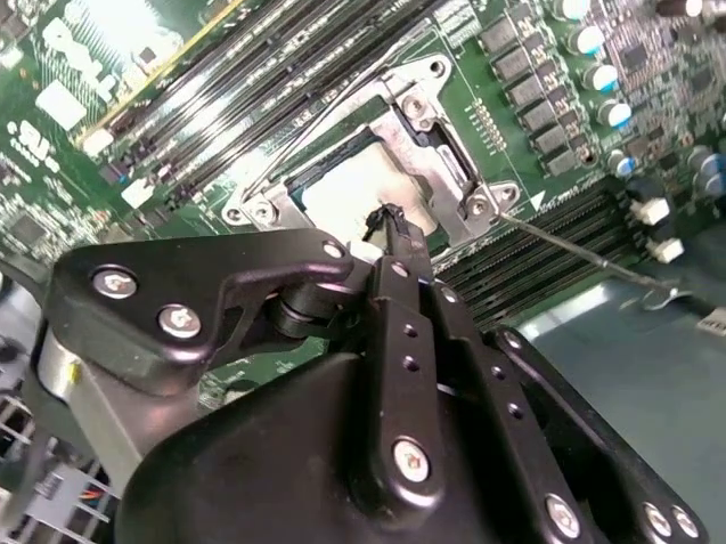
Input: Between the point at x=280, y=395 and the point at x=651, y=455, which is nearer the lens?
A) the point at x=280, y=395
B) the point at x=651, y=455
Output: A
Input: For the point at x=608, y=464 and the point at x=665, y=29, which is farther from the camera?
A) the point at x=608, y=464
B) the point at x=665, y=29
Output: B
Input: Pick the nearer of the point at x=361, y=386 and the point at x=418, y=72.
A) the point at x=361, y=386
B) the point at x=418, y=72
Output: A
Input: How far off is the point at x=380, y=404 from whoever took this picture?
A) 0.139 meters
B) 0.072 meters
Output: B
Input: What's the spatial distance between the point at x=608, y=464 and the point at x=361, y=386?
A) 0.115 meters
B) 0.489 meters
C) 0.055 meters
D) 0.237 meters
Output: C
